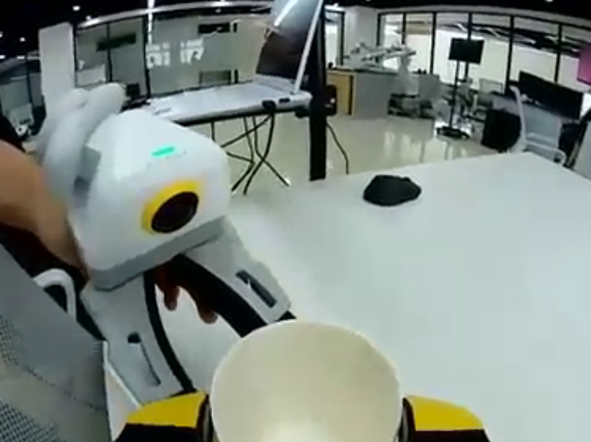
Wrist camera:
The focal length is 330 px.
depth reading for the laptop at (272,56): 0.613 metres
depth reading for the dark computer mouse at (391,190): 0.512 metres
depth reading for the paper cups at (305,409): 0.108 metres
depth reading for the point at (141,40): 4.839 metres
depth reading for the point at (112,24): 4.487 metres
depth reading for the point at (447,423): 0.077 metres
